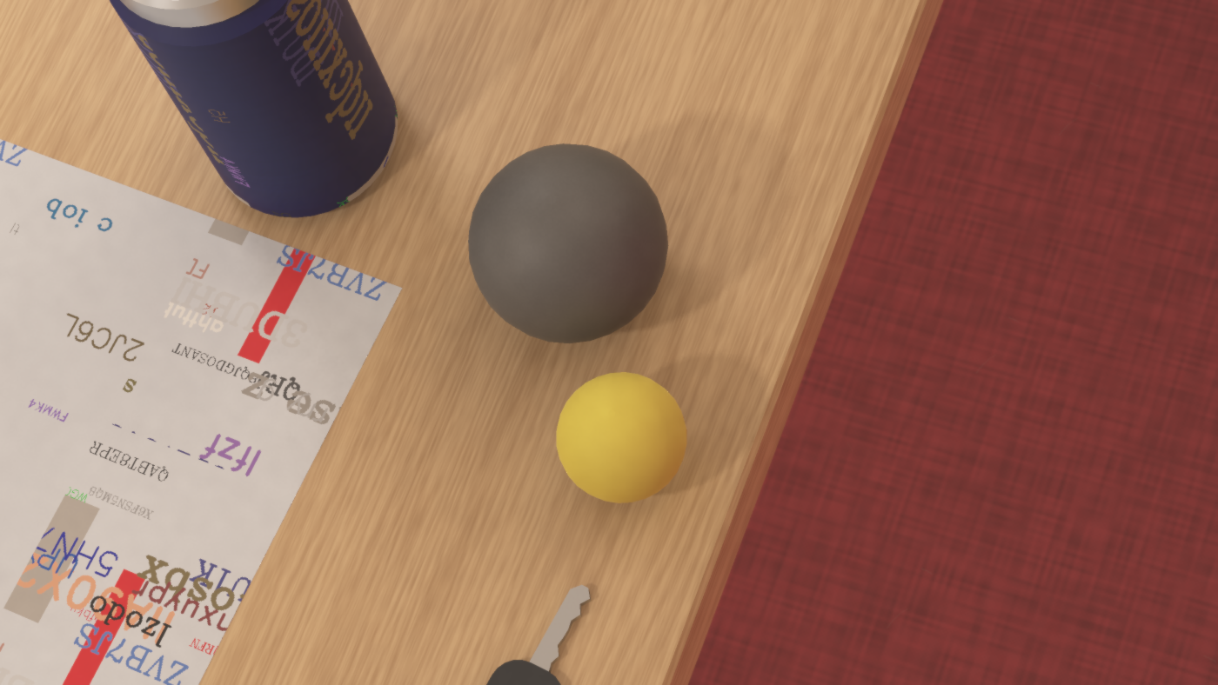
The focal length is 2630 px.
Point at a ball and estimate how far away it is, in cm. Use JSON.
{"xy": [567, 243], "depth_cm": 84.4}
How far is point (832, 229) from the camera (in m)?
0.902
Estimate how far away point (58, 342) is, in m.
0.929
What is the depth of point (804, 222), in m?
0.904
